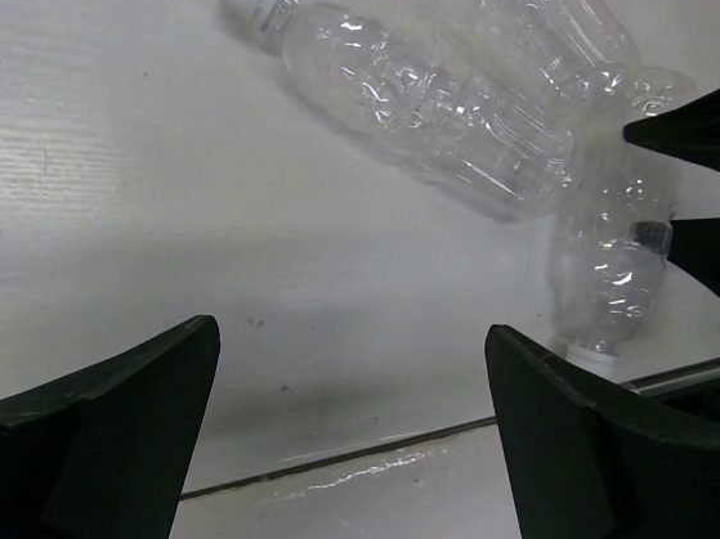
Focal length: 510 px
1. Would you say the point at column 600, row 359 is behind the point at column 95, row 82, depth-wise, from the camera's view?
1: Yes
2: No
1
2. Order the point at column 573, row 164 and the point at column 424, row 166 by distance to the camera: which is closest?
1: the point at column 424, row 166
2: the point at column 573, row 164
1
3. The point at column 446, row 243 closer than the point at column 189, row 124?
1: Yes
2: No
2
4. How far is the point at column 697, row 162 from me, looking through this camera?
1: 478mm
2: 275mm
2
5. Not the pixel distance, the real one: how far is the point at column 573, row 164 from the point at column 424, row 166?
1: 129mm
2: 61mm
1
6. If I drew a straight line from the point at column 189, row 124 to the point at column 446, row 243, how long would it be?
1: 160mm
2: 443mm
3: 738mm
4: 266mm
1
